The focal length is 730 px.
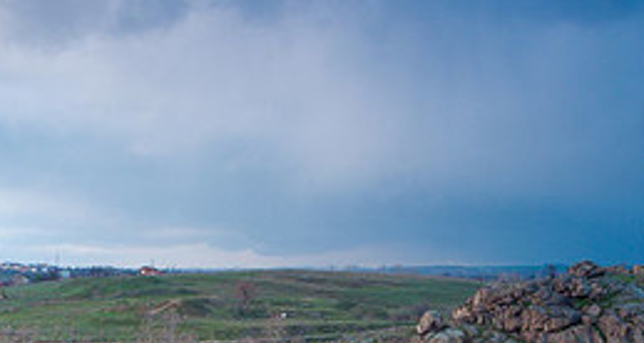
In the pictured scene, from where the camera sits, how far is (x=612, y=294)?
74263 millimetres

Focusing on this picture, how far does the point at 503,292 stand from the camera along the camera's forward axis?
7474cm

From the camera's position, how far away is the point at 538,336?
229 ft

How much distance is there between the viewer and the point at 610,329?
2710 inches

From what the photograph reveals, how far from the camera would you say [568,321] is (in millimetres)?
70286

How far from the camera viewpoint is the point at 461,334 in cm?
6764
